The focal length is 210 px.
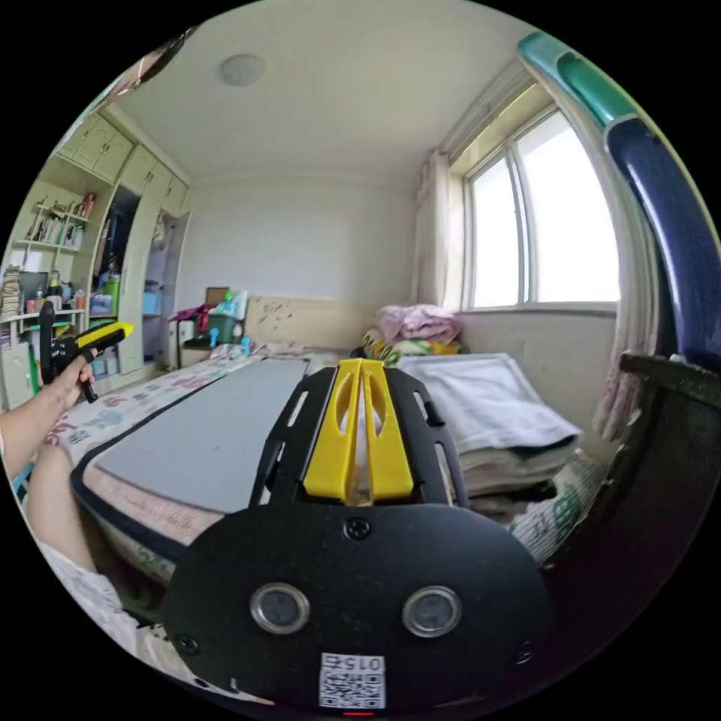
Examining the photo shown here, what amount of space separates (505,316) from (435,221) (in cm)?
167.3

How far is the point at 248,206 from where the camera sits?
2.948 m

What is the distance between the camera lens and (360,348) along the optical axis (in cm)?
333.7

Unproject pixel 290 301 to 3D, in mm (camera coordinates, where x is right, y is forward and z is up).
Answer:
(-1175, 3454, 1123)

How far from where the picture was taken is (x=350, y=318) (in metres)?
3.587

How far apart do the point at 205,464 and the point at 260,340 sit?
3.185m

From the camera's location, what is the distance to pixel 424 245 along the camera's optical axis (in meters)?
2.777

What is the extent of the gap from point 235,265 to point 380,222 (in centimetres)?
271.5

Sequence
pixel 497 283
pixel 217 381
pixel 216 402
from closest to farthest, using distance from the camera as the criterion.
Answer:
1. pixel 216 402
2. pixel 217 381
3. pixel 497 283

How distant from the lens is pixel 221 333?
3.012m

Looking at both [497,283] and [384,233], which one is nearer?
[497,283]

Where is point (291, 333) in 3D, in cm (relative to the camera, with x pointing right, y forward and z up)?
(-115.6, 350.8, 57.6)

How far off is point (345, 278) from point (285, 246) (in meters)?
1.208

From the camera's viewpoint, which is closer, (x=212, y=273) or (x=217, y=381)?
(x=217, y=381)

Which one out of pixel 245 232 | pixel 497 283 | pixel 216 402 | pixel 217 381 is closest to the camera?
pixel 216 402

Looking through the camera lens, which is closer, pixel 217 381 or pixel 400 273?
pixel 217 381

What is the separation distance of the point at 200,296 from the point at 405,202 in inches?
166.58

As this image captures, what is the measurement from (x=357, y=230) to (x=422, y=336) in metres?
2.493

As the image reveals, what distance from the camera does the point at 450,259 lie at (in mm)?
2285

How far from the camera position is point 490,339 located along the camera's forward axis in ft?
5.470

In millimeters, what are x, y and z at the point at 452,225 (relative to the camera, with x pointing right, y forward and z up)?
(1207, 2208, 1800)

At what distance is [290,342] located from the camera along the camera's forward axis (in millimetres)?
3509

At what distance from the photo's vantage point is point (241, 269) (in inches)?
127.71
